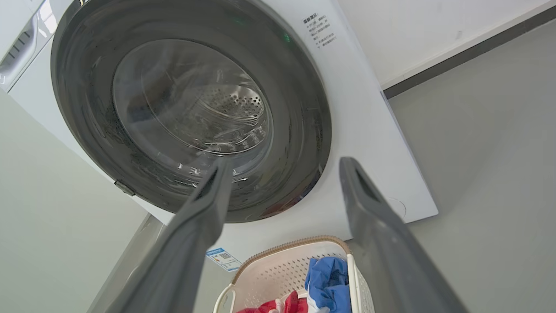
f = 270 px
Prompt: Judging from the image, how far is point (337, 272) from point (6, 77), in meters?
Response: approx. 0.746m

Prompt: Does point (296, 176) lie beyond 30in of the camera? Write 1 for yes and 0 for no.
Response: 0

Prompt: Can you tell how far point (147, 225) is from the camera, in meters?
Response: approx. 1.454m

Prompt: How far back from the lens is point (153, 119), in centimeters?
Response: approx. 55.3cm

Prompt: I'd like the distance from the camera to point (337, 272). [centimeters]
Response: approx. 55.3cm

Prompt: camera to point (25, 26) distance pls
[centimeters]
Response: approx. 43.5cm

